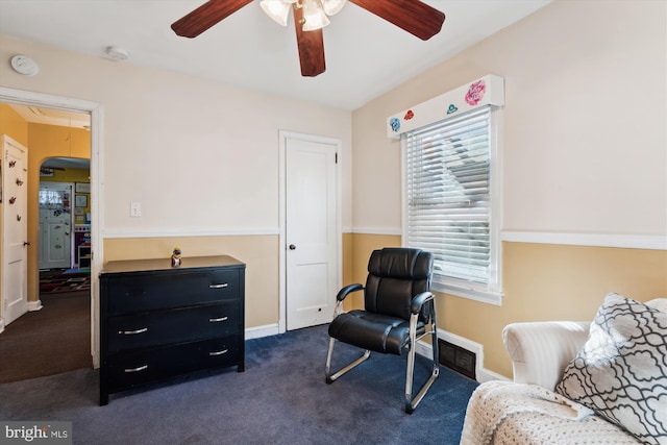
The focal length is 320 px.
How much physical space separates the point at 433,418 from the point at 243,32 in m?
2.76

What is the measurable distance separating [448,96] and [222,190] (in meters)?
2.10

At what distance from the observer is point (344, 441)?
1697mm

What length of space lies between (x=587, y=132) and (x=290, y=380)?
243 centimetres

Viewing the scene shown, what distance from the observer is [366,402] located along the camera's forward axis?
6.73 ft

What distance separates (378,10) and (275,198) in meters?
2.07

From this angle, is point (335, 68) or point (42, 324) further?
point (42, 324)

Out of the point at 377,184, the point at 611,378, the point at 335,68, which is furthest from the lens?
the point at 377,184

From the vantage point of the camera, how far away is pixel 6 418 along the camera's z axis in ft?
6.13

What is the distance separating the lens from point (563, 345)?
4.43 ft

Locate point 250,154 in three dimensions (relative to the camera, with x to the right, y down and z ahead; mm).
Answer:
(-814, -665, 3148)

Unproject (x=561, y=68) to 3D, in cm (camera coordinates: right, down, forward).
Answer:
(132, -89, 186)

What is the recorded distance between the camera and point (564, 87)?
1.85m

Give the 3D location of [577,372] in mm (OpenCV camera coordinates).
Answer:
(919, 564, 1205)

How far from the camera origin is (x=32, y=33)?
2.23 m

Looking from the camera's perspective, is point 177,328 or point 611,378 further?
point 177,328

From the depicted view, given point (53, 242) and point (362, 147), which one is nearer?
point (362, 147)

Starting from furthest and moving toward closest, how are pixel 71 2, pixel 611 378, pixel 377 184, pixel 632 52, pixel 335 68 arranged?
pixel 377 184 → pixel 335 68 → pixel 71 2 → pixel 632 52 → pixel 611 378

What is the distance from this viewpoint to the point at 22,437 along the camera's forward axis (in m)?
1.74

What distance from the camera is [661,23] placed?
1.50 meters

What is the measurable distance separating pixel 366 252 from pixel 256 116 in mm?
1826

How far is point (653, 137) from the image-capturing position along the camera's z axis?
1.52 meters

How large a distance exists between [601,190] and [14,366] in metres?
4.25
